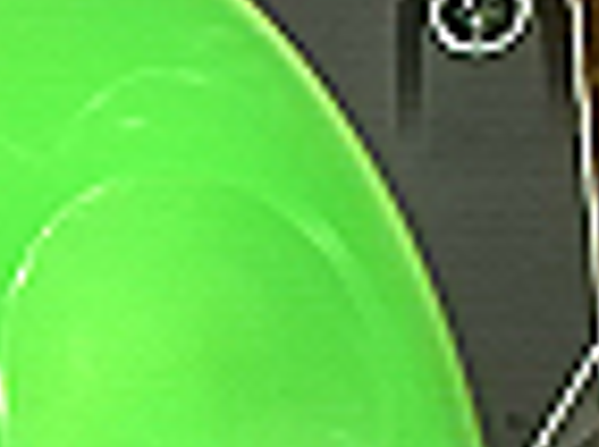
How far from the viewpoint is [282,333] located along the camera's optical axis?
0.155 meters

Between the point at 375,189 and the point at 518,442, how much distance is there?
0.347 m

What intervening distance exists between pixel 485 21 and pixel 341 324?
332 mm

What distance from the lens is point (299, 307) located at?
0.154m

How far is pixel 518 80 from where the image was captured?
0.427 m

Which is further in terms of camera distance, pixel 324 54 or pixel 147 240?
pixel 324 54

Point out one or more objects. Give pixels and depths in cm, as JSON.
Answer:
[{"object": "glossy green bowl", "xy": [29, 316], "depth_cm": 18.1}]

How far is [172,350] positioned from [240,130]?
0.052 m

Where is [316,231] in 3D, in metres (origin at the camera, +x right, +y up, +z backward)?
(0.003, -0.002, -0.149)

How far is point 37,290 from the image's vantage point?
18.0 cm

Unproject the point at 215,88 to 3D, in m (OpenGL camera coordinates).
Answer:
(-0.016, 0.025, -0.143)

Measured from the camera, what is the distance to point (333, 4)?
468 millimetres

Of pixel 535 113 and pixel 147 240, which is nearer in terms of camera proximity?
pixel 147 240

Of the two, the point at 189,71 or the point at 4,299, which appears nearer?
the point at 189,71

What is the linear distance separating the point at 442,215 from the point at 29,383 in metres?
0.282

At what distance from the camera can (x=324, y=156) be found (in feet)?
0.405

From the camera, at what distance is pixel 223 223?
163mm

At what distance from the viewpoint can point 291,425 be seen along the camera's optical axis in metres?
0.155
